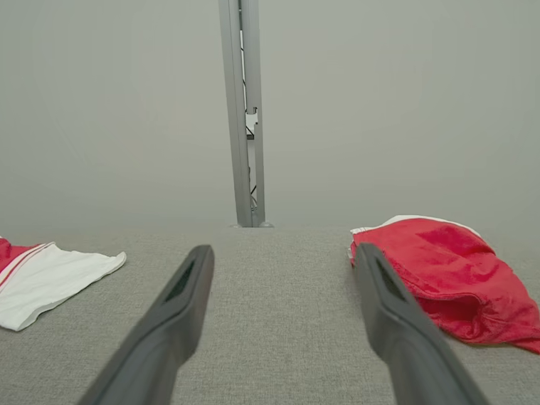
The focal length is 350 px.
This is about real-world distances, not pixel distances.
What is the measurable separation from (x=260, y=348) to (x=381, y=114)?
60.6 centimetres

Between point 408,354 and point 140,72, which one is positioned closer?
point 408,354

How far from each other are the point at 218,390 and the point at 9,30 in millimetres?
821

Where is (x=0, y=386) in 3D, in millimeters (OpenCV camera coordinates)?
(-199, 135, 249)

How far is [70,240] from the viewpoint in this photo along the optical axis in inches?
19.52

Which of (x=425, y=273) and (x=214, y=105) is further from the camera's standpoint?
(x=214, y=105)

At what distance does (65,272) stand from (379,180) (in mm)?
633

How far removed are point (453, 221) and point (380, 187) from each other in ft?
0.633

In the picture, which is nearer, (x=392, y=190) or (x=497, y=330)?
(x=497, y=330)

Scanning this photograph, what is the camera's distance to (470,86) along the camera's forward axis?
0.711 m

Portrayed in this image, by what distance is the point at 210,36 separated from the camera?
2.315ft

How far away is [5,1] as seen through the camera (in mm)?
692

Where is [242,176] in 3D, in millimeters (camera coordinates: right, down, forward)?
(-63, -58, 802)

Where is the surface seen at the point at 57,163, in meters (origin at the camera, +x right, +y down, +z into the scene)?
(-0.476, -0.087, 0.800)

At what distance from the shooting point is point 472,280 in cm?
31.5

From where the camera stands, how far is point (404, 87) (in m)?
0.723

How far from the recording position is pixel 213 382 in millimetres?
248

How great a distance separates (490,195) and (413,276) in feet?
2.076

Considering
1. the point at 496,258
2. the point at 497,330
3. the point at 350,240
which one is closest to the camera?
the point at 497,330

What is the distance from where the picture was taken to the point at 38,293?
349mm

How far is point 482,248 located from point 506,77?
1.645 feet

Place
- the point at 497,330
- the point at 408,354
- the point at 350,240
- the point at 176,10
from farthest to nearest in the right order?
the point at 176,10 > the point at 350,240 > the point at 497,330 > the point at 408,354

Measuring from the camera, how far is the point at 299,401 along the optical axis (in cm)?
23.2
